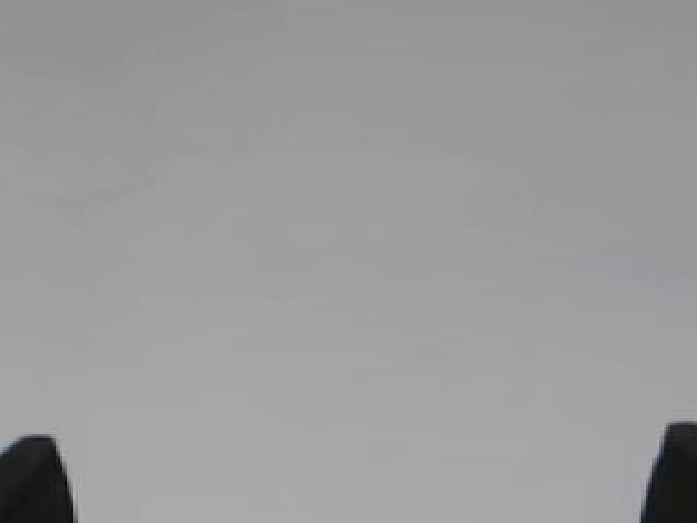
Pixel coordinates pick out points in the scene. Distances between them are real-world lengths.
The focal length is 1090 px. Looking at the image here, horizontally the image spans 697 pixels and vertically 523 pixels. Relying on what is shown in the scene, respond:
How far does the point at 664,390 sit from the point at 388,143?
153 millimetres

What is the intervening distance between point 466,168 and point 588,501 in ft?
0.496

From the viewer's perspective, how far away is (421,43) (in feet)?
1.602

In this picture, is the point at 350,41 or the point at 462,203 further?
the point at 350,41

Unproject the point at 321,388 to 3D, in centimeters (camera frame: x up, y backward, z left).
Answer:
(-4.4, -37.6, 0.9)

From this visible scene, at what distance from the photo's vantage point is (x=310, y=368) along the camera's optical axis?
0.381 metres

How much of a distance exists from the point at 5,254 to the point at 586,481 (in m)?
0.232

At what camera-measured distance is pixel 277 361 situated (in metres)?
0.383

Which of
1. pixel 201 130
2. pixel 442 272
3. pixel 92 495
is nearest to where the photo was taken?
pixel 92 495

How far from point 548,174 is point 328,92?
103 millimetres

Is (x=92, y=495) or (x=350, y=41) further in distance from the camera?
(x=350, y=41)

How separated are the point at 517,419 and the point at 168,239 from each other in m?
0.152

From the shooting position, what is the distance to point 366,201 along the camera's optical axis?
1.411ft

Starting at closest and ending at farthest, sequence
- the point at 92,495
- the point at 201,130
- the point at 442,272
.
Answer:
1. the point at 92,495
2. the point at 442,272
3. the point at 201,130

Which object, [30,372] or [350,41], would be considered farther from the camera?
[350,41]

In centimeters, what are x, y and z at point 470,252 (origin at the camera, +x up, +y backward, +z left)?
(0.3, -41.1, -4.6)

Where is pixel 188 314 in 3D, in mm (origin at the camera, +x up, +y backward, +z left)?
(-20, -398, 58)

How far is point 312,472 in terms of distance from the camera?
1.165 ft

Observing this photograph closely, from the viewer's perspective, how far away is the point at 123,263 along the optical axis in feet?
1.362

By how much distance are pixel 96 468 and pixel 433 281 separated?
13.6 cm

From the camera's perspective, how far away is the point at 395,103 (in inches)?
18.27

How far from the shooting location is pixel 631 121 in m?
0.451

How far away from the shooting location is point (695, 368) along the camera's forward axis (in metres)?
0.373
